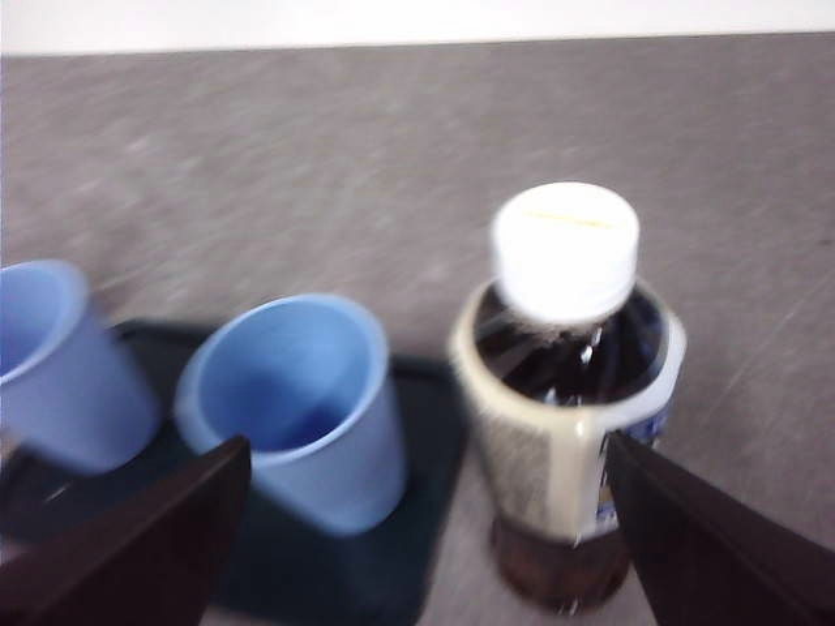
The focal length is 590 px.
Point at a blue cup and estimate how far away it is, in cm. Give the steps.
Pixel: (291, 377)
Edges: (212, 336), (403, 458)
Apparent size = √((403 - 212)² + (458 - 336)²) = 227 px
Actual size ≈ 10.5 cm
Depth = focal length × actual size / apparent size = 590 × 10.5 / 227 = 27.3 cm
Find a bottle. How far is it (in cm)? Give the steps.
Pixel: (566, 348)
Edges: (454, 367), (665, 421)
Apparent size = √((665 - 454)² + (421 - 367)²) = 218 px
Actual size ≈ 5.5 cm
Depth = focal length × actual size / apparent size = 590 × 5.5 / 218 = 14.9 cm
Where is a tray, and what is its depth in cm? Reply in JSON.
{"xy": [294, 574], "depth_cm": 29.0}
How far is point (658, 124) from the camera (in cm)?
48.7
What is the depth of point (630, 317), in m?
0.142
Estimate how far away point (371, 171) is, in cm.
49.9
